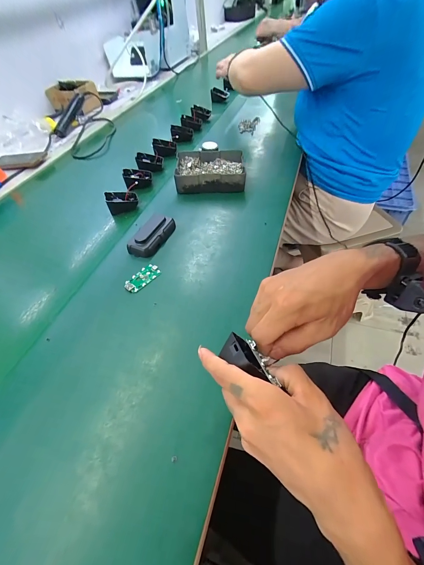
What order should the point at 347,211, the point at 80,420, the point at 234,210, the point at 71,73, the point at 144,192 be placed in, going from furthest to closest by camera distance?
the point at 71,73 → the point at 347,211 → the point at 144,192 → the point at 234,210 → the point at 80,420

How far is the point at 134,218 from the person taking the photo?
1.795ft

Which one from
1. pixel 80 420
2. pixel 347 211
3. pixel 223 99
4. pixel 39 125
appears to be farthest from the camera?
pixel 223 99

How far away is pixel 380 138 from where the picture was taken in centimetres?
61.5

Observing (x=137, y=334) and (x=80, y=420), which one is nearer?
(x=80, y=420)

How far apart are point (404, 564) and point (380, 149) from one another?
2.462ft

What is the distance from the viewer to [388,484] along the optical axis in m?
0.308

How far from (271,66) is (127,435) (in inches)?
30.75

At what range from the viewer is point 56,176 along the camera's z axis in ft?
2.522

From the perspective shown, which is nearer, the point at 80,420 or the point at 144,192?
the point at 80,420

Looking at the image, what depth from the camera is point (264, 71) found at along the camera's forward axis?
0.600 metres

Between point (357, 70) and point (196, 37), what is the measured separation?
4.825ft

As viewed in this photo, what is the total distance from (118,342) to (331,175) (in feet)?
2.252

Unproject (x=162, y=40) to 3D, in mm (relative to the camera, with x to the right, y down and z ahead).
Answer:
(-250, -1226, 1276)

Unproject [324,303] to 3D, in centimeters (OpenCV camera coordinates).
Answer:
(9.9, 1.8, 22.2)

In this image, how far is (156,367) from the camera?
33.8cm

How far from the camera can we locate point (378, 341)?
99.3cm

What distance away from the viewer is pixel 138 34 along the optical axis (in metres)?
1.291

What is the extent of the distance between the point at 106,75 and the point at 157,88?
0.871 feet

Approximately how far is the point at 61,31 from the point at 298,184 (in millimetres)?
1201

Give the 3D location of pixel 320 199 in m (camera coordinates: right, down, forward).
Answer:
(0.310, -0.238, 0.722)

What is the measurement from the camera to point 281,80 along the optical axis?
0.609 m

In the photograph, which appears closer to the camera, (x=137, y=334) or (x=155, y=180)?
(x=137, y=334)
